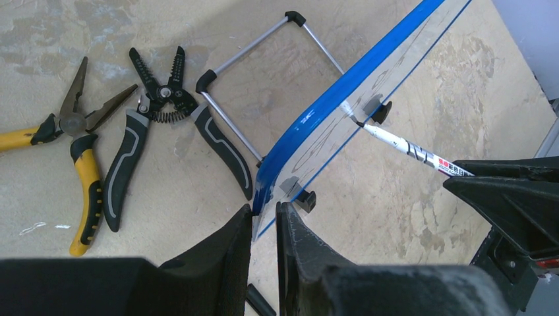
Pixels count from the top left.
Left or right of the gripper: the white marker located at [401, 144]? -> right
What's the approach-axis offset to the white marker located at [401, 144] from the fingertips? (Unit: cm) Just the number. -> 7.2
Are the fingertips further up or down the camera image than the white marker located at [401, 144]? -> down
